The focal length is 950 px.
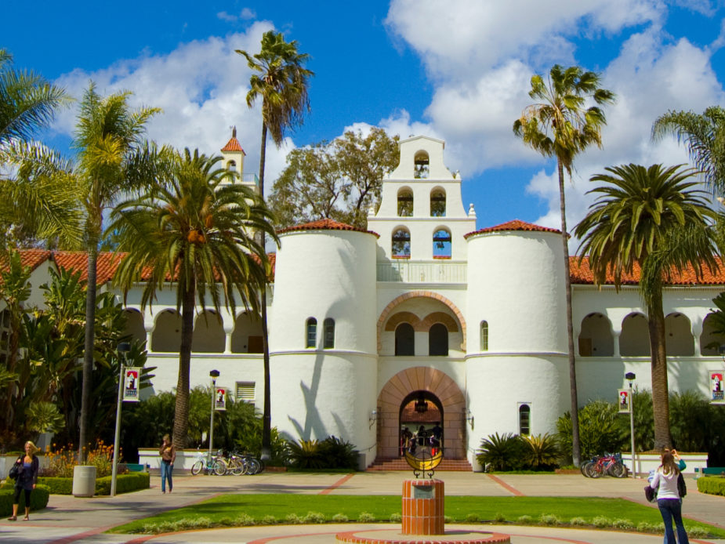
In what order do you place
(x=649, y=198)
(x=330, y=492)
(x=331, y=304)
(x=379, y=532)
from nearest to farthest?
(x=379, y=532) → (x=330, y=492) → (x=649, y=198) → (x=331, y=304)

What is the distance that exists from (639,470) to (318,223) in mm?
14214

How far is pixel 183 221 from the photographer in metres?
28.3

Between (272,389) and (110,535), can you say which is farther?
(272,389)

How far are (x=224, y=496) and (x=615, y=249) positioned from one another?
15.2 m

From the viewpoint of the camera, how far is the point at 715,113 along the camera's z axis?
79.5 feet

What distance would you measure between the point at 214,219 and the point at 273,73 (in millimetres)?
9938

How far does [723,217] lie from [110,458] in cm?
1739

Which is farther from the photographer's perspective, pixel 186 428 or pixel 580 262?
pixel 580 262

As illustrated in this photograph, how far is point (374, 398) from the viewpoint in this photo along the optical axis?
117 ft

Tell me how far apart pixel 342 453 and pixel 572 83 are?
15519 mm

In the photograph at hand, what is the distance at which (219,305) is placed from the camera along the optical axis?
109ft

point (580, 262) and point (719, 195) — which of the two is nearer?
point (719, 195)

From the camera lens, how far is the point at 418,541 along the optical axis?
11.5m

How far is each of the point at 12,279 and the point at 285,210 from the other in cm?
2100

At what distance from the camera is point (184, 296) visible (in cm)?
2862

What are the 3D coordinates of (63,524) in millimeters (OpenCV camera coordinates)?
(-4722, 3999, 15136)

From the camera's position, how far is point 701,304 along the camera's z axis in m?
36.7

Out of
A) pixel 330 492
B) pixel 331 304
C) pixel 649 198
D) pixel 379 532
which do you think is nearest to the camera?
pixel 379 532

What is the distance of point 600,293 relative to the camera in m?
36.8

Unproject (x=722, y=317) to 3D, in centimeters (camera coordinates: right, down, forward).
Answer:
(1225, 156, 3227)

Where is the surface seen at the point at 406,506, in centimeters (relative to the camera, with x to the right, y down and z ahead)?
(57, 305, 1236)

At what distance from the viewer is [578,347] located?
37730mm
